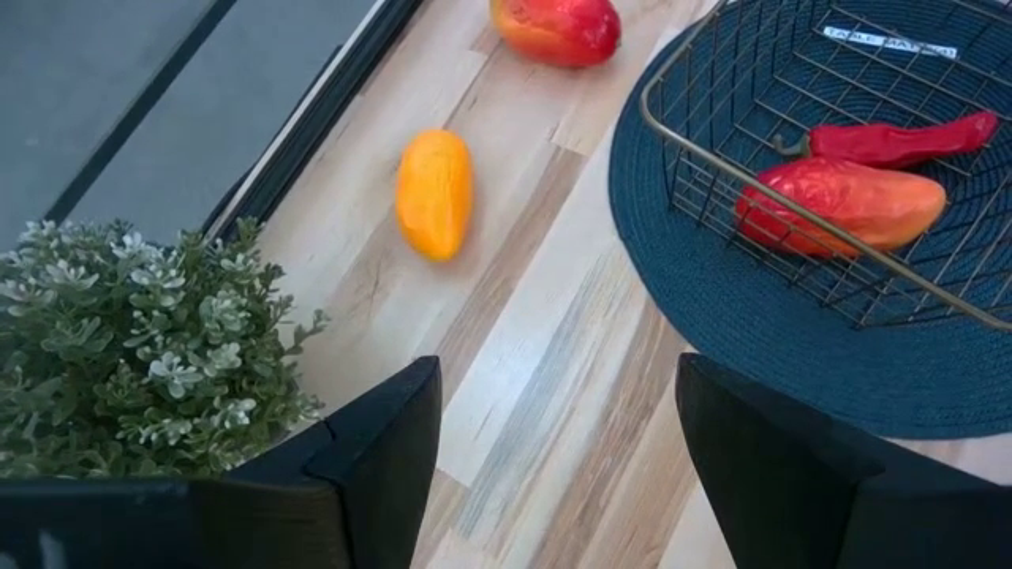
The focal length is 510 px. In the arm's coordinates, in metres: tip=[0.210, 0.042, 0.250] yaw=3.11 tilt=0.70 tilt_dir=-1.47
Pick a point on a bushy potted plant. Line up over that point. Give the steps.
Bushy potted plant: pixel (149, 388)
Where the gripper would land: (570, 442)
Gap right in the picture ~ -0.189 m
Gap up in the picture ~ 0.016 m
Picture right, in the arm's axes = (cos(yaw), sin(yaw)) = (cos(3.11), sin(3.11)) = (-1.000, 0.032)
Picture up, in the arm's axes = (-sin(yaw), cos(yaw)) = (-0.032, -1.000)
Move = gap right * picture right + gap up * picture up = -0.189 * (-1.000, 0.032) + 0.016 * (-0.032, -1.000) = (0.188, -0.022) m
Goal = tip + move = (0.210, 0.042) + (0.188, -0.022) = (0.398, 0.020) m
Distance to move = sqrt(0.188**2 + (-0.022)**2) = 0.189 m
Lined up to begin with (within 0.02 m)? 0.189 >= 0.02, so no
